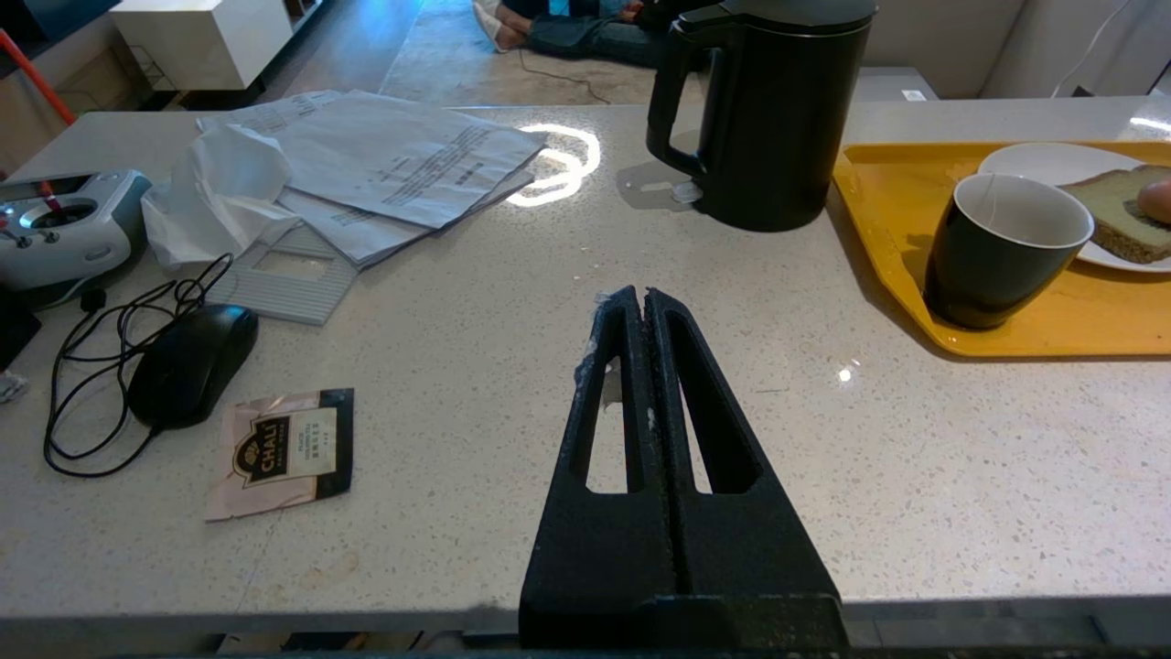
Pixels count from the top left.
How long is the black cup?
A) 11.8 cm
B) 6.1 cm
A
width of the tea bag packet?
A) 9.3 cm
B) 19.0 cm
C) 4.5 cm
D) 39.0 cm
A
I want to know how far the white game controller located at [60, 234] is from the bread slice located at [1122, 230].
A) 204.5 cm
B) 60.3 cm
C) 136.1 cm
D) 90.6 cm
D
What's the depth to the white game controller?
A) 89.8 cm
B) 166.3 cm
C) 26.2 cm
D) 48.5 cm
D
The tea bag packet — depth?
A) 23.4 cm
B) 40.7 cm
B
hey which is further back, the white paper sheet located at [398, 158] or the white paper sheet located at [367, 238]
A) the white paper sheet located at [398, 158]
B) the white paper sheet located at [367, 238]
A
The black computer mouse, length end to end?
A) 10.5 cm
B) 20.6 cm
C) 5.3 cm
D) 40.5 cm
A
